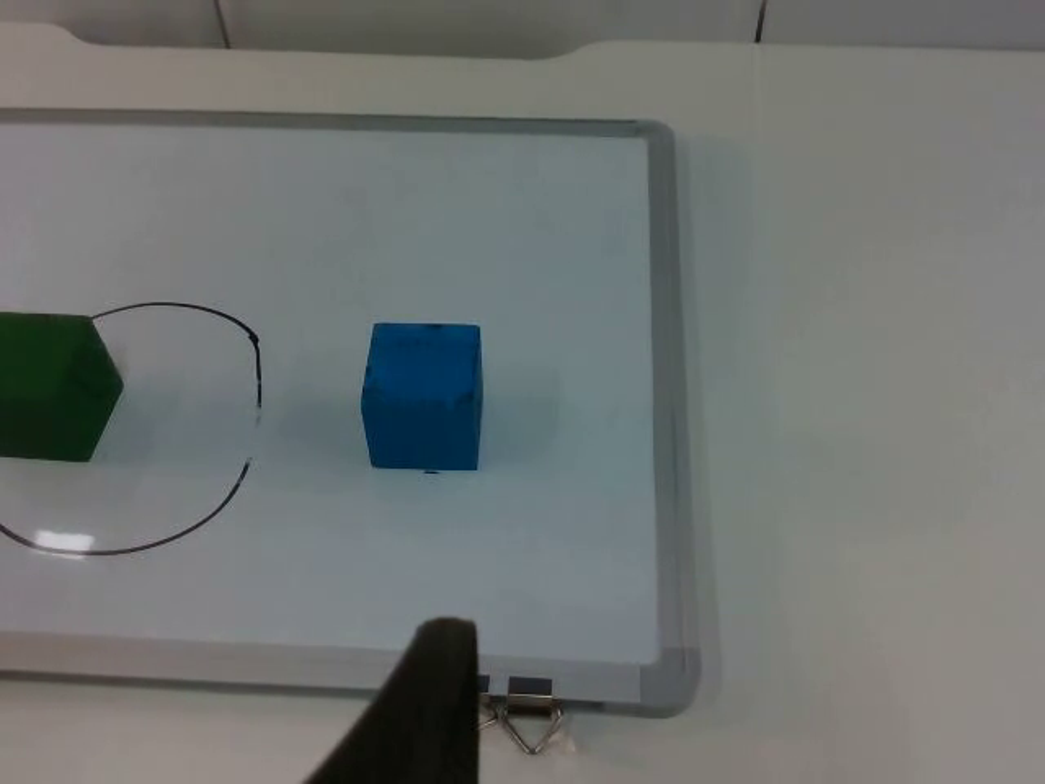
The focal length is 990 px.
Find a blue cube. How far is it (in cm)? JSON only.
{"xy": [422, 384], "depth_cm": 42.9}
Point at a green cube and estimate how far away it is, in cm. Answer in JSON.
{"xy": [59, 376], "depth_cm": 45.0}
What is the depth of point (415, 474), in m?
0.466
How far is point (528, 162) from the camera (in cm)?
61.4
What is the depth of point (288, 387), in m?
0.503
